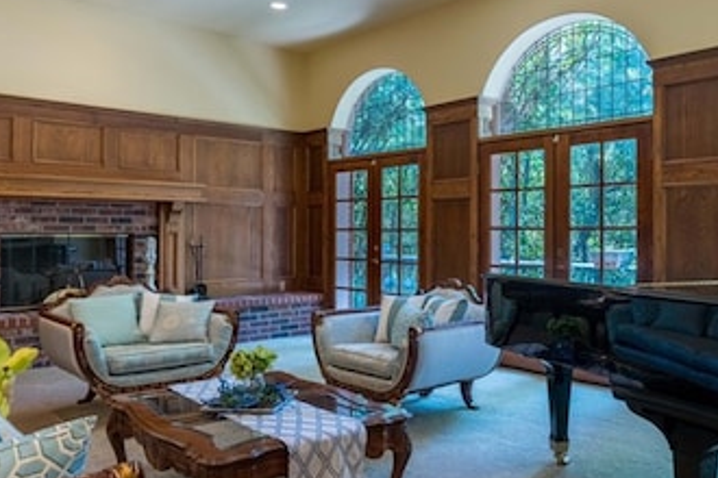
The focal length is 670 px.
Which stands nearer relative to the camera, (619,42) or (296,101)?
(619,42)

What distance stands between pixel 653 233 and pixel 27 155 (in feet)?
19.5

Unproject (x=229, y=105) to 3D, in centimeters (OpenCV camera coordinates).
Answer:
(-150, -160, 833)

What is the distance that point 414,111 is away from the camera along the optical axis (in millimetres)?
7454

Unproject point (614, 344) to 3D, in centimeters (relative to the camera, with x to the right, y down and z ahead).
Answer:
(99, 41, 246)

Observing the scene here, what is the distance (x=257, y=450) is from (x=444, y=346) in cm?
186

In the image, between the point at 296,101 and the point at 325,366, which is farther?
the point at 296,101

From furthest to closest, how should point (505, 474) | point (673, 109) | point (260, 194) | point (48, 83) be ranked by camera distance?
point (260, 194), point (48, 83), point (673, 109), point (505, 474)

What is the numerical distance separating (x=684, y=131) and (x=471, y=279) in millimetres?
2456

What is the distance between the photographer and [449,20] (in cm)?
671

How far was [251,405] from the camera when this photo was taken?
3.23 metres

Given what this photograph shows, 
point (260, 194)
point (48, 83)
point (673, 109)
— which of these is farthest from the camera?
point (260, 194)

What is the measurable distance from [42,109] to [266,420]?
17.5 feet

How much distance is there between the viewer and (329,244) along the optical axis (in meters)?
8.47

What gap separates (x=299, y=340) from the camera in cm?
792

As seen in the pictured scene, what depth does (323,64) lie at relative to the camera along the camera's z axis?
8550mm

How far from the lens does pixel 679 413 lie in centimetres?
210

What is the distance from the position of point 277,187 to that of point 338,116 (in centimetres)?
123

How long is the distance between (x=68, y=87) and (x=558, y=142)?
4966mm

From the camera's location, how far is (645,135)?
16.5 feet

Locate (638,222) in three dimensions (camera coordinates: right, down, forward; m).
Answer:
(2.21, -0.13, 5.03)

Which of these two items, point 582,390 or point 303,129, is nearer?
point 582,390

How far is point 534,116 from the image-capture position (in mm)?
6086
